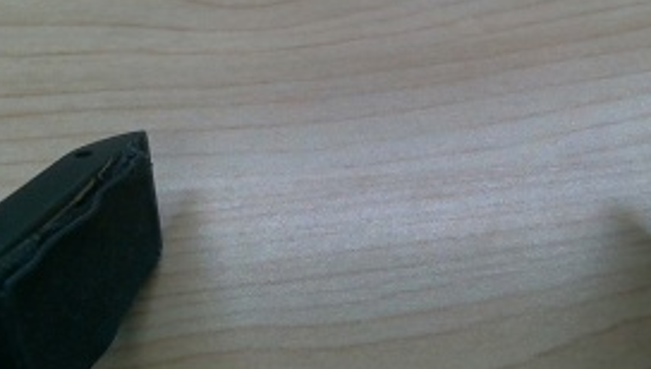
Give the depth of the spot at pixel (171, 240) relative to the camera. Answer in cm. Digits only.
13.3
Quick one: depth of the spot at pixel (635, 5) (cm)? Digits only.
14.8
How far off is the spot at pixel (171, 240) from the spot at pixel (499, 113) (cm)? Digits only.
9.2
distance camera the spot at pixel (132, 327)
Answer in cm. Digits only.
12.7
